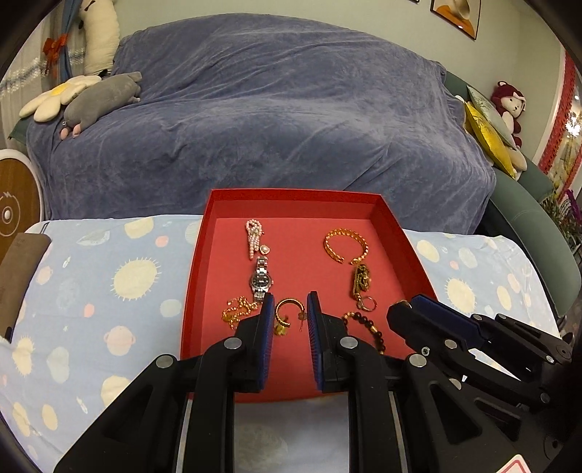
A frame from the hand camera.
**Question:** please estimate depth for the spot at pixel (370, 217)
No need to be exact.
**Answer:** 13 in

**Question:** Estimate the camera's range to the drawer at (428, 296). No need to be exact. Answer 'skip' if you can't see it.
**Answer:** skip

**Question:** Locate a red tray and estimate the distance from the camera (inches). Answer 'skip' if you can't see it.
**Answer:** (203, 232), 9 in

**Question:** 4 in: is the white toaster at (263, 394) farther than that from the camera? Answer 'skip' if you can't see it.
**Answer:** skip

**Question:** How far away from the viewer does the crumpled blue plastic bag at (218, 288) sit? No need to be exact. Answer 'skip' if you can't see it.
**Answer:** skip

